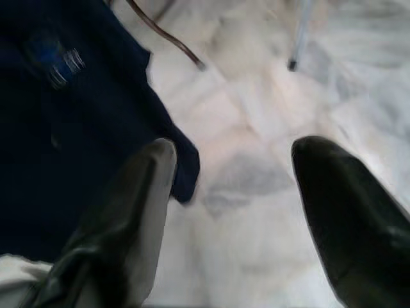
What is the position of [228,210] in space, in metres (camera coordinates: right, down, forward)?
(0.064, 0.158, 0.700)

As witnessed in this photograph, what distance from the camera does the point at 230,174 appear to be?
0.74m

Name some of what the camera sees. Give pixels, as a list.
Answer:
- hanging navy shirt (71, 128)

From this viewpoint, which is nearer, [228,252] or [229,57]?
[228,252]

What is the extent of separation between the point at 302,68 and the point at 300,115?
0.567ft

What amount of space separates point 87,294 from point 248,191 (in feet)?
2.16

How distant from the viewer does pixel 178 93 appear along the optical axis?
0.89 meters

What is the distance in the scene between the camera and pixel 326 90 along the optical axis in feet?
2.58

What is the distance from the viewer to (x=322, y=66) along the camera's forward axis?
817 mm

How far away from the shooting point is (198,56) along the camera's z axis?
3.094 feet

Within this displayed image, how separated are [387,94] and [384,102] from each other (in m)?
0.03

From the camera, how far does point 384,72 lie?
2.536 ft

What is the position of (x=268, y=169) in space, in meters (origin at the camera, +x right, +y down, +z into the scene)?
(0.180, 0.049, 0.726)

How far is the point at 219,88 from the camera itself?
33.96 inches

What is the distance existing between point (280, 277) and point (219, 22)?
2.932ft

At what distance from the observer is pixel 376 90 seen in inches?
29.92
